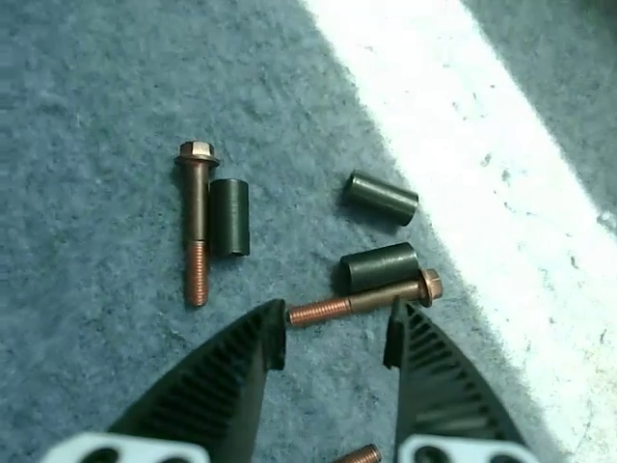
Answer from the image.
depth order the black sleeve at (378, 267) vs point (574, 45) - farther: point (574, 45)
depth order point (183, 424) vs point (217, 153) - farther: point (217, 153)
depth order point (381, 17) vs point (31, 194) - farther: point (381, 17)
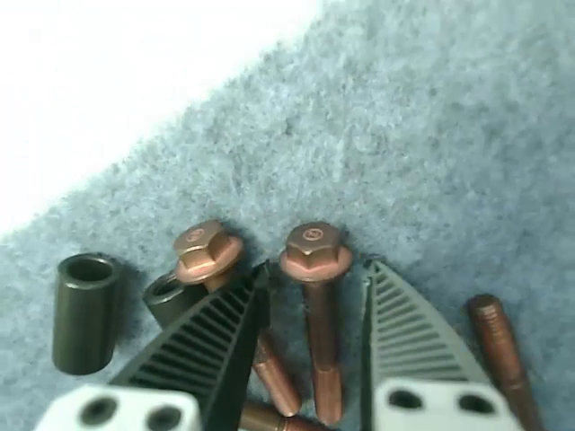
depth order the dark sleeve at (164, 297) vs point (152, 366) - farther: the dark sleeve at (164, 297)
depth order point (519, 34) vs the copper bolt at (321, 331) - farther: the copper bolt at (321, 331)
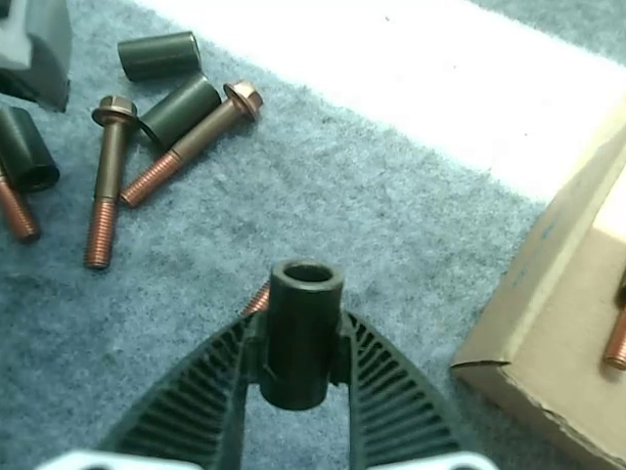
depth order point (78, 179) vs the black sleeve at (305, 299) - farther: point (78, 179)
depth order point (419, 428) vs point (409, 243) - farther: point (409, 243)
